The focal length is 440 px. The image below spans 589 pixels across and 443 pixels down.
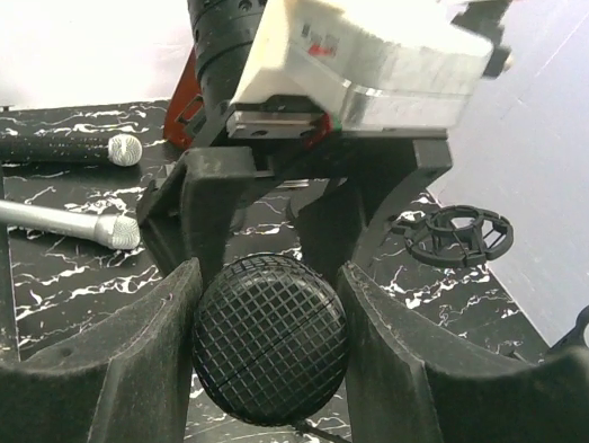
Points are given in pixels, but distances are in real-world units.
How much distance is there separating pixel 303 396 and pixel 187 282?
0.140 ft

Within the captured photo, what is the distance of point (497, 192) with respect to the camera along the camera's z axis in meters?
0.735

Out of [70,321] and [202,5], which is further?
[70,321]

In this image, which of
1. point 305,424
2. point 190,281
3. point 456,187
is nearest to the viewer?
point 190,281

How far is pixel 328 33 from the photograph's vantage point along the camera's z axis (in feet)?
0.400

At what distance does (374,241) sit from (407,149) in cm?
5.2

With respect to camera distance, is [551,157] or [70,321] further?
[551,157]

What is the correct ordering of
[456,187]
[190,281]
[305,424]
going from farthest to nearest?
[456,187]
[305,424]
[190,281]

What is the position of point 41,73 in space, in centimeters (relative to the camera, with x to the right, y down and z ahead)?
(-44.7, -26.0, 75.0)

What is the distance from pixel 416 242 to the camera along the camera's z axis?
1.430 feet

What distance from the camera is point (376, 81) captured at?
0.115 m

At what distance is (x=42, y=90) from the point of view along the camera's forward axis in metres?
0.774

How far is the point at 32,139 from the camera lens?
641 millimetres

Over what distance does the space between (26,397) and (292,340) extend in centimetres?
7.6

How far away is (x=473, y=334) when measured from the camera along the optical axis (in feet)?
2.201

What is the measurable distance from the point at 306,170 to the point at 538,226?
0.614m

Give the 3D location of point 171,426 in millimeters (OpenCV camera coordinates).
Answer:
(-27, 45, 97)

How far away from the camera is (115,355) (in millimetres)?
72

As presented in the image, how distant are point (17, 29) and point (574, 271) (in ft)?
3.051

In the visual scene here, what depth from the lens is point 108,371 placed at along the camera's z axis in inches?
2.43

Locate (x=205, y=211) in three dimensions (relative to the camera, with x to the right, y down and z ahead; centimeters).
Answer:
(-3.2, -0.4, 15.5)

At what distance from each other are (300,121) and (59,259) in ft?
1.727

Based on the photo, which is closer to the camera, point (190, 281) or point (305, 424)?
point (190, 281)
